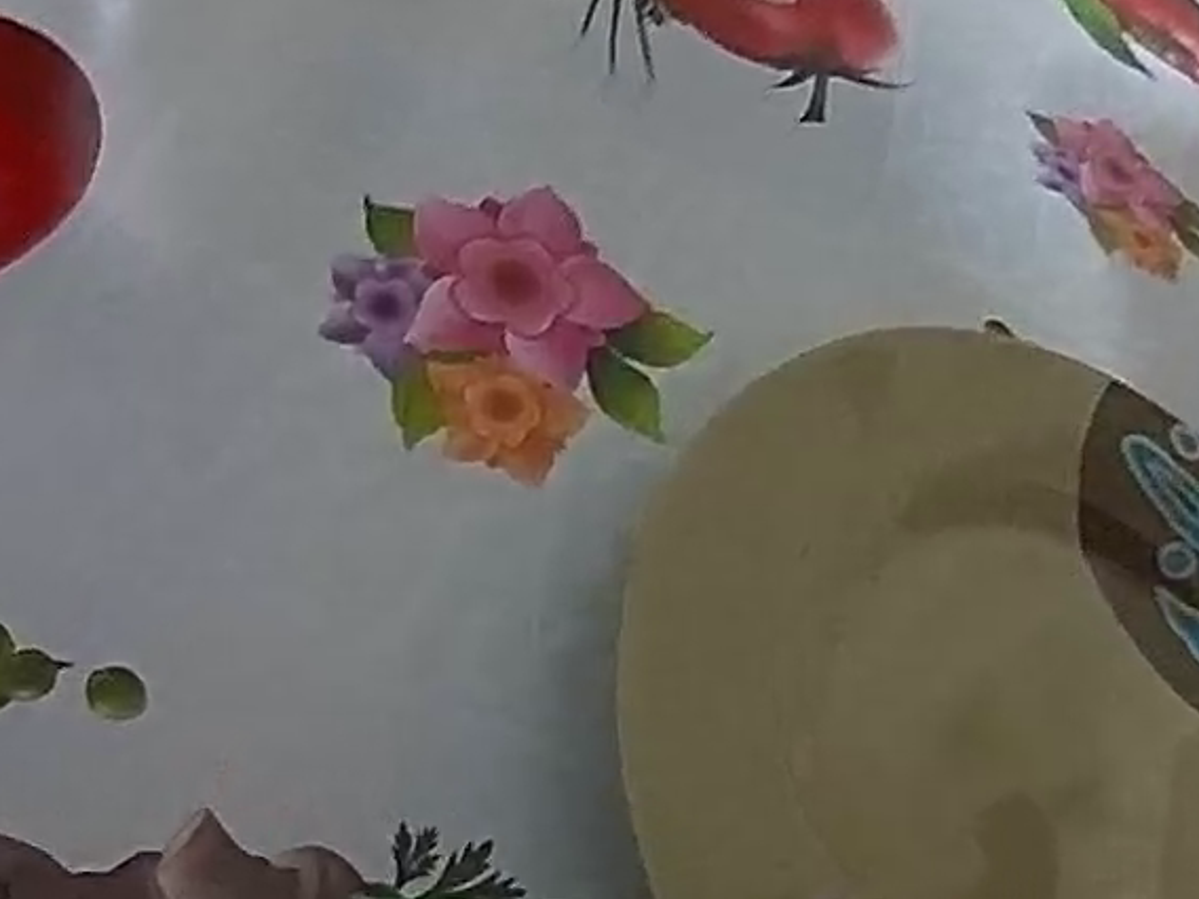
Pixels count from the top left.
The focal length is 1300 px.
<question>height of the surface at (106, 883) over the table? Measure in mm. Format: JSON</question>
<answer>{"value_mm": 0}</answer>
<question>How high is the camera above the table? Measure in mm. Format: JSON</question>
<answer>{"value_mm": 154}</answer>
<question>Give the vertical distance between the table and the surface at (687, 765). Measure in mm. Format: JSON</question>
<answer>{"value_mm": 17}</answer>
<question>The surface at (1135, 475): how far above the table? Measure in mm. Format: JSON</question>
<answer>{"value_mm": 16}</answer>
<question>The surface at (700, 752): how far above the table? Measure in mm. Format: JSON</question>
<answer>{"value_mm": 16}</answer>
